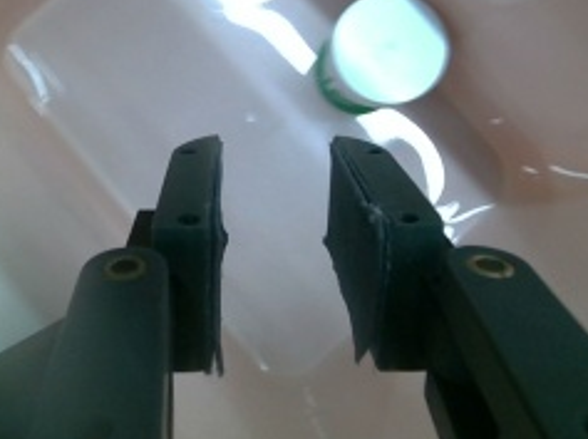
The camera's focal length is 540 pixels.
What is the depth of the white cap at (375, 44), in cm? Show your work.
Physical span ≈ 3.8 cm
Opposite edges: (359, 0), (397, 102)
Span in pixels = √((397 − 359)² + (102 − 0)²) = 109 px
Depth = focal length × physical span ÷ span in pixels = 540 × 3.8 ÷ 109 = 18.8 cm
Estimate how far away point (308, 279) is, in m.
0.24
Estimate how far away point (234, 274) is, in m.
0.24
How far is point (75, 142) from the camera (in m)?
0.25
